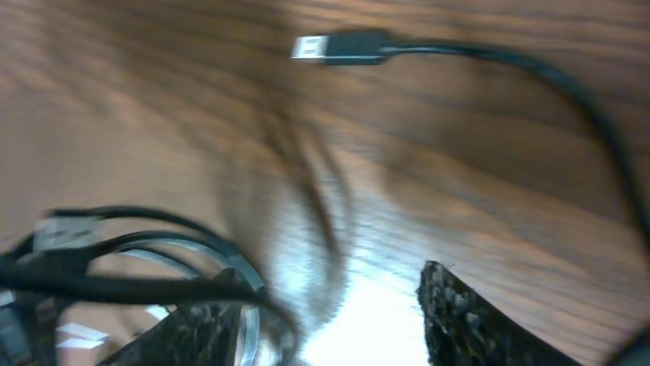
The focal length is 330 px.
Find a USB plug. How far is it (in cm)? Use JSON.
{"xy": [348, 47], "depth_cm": 15.2}
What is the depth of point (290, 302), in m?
0.171
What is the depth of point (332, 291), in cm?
16.2
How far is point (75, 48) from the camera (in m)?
0.227
